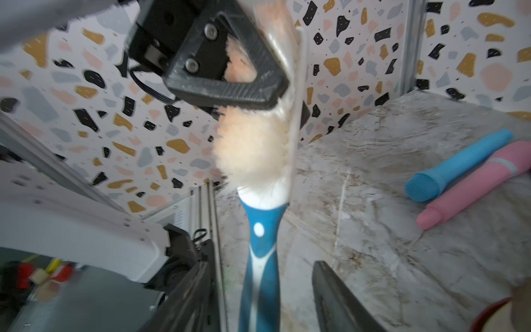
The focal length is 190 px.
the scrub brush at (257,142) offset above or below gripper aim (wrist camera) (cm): up: 6
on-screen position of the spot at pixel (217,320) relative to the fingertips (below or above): below
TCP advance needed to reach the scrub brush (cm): 2
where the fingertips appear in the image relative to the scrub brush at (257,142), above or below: below
